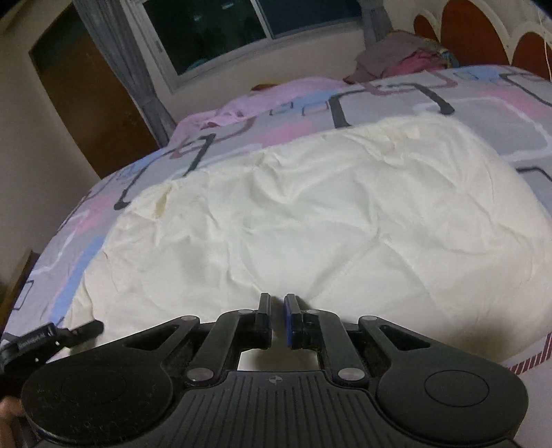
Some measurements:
Find any bed cover. Give the pixel, then the depth in metres.
241,124, 0.66m
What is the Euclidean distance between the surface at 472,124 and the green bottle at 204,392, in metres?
not in view
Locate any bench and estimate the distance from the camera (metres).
not visible
